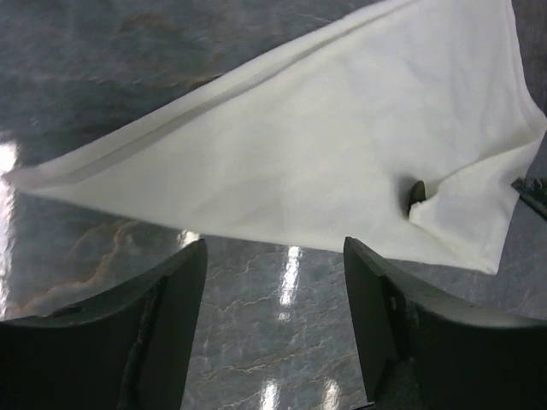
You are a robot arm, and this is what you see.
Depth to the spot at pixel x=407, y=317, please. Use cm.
7.8 centimetres
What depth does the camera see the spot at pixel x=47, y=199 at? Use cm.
17.4 centimetres
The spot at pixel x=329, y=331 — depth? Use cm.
30.0 centimetres
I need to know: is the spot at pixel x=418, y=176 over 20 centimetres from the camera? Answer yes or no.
yes
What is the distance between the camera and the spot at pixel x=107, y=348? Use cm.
6.4 centimetres
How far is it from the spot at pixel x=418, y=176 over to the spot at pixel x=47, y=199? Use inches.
12.0 inches
